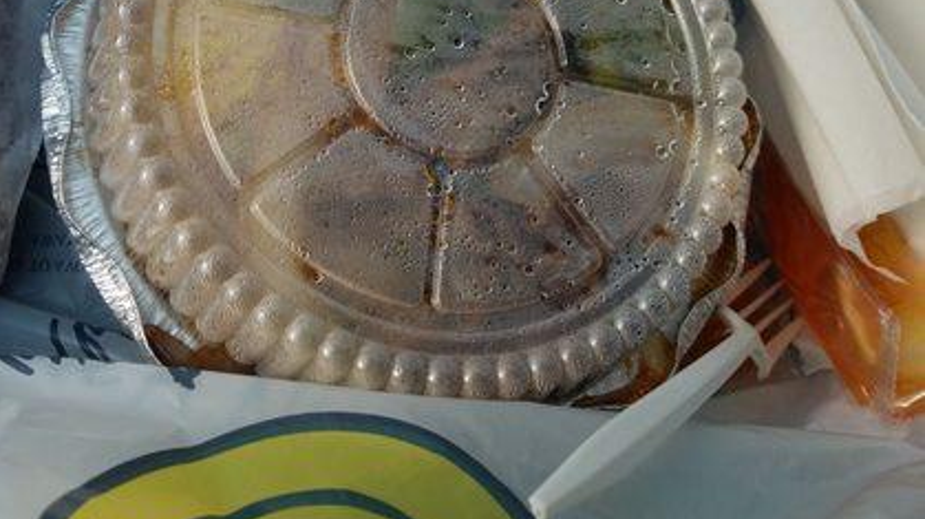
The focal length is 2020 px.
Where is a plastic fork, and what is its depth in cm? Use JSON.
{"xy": [676, 394], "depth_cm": 63.2}
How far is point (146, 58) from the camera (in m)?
0.639
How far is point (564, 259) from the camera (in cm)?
64.0
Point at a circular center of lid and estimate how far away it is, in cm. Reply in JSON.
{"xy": [449, 54], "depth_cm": 64.7}
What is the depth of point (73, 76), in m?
0.655
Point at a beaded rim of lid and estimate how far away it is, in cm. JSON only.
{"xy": [270, 310], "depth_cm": 61.5}
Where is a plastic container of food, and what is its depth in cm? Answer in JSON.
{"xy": [398, 91], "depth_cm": 63.9}
